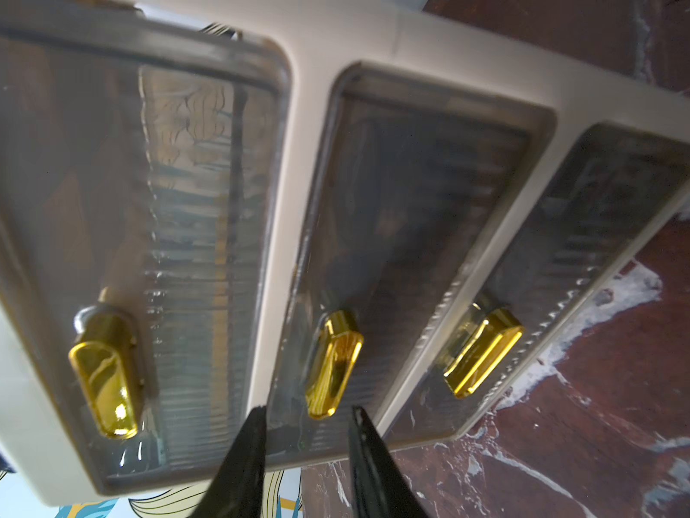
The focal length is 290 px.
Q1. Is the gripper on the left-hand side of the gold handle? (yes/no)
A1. yes

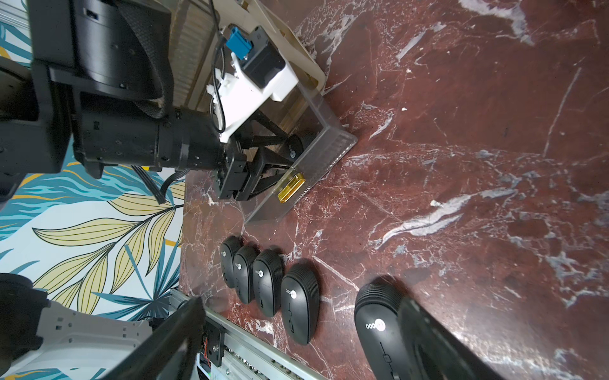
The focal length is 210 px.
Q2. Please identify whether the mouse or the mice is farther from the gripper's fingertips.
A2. the mice

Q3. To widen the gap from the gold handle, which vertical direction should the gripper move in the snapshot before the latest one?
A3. down

